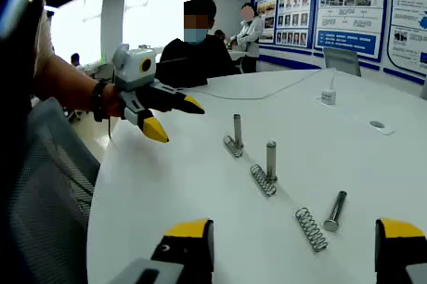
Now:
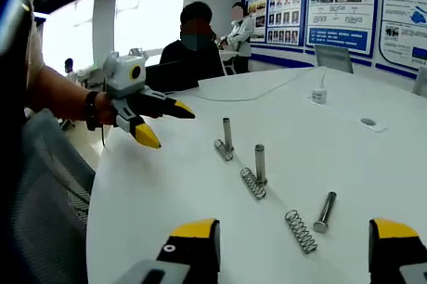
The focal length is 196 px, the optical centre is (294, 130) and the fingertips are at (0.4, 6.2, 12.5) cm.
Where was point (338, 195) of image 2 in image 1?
[348, 194]
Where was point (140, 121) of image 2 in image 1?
[149, 114]
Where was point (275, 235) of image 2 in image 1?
[283, 232]
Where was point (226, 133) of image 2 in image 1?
[236, 129]
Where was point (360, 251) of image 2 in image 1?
[367, 250]
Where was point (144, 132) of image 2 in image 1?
[152, 125]
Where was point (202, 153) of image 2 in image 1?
[211, 149]
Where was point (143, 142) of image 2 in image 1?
[151, 136]
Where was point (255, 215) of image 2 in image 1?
[264, 213]
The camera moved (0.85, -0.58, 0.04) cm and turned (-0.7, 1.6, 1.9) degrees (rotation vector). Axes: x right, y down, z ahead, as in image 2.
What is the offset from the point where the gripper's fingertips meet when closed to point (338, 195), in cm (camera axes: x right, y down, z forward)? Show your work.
In image 1: (348, 194)
Lens distortion: small
Corrected for the turn = (348, 194) rotated by (0.7, -1.6, -1.9) degrees = (344, 189)
Parallax in x = 344 - 338 = 6 px, too small to triangulate
Depth ≈ 24.2 cm
Right of the camera ≈ 5.7 cm
Down from the camera ≈ 8.4 cm
From the fingertips = (right, down, depth) - fingertips = (5.7, 8.4, 24.2) - (0.4, 6.2, 12.5) = (5.3, 2.2, 11.7) cm
Between the fingers? no
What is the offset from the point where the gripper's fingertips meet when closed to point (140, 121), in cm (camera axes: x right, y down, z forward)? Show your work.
In image 1: (149, 114)
Lens distortion: too large to triangulate
Depth ≈ 22.1 cm
Right of the camera ≈ -22.5 cm
Down from the camera ≈ -1.4 cm
From the fingertips = (right, down, depth) - fingertips = (-22.5, -1.4, 22.1) - (0.4, 6.2, 12.5) = (-22.9, -7.6, 9.6) cm
Between the fingers? no
